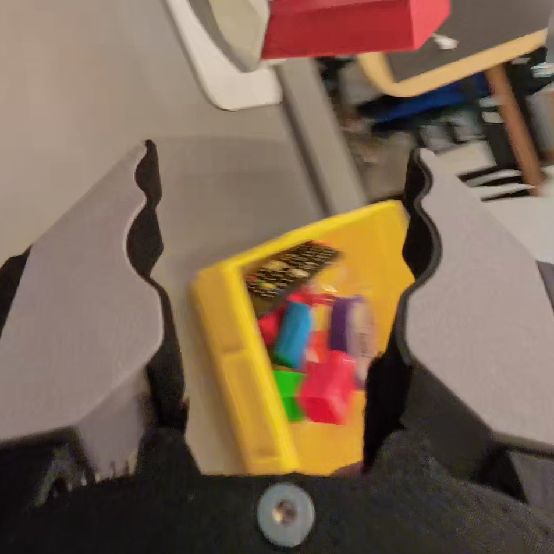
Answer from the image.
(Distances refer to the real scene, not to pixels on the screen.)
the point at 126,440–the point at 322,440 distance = 41.8 cm.
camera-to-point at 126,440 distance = 7.4 cm.
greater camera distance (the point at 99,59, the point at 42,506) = The point at 99,59.
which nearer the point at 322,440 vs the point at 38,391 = The point at 38,391.
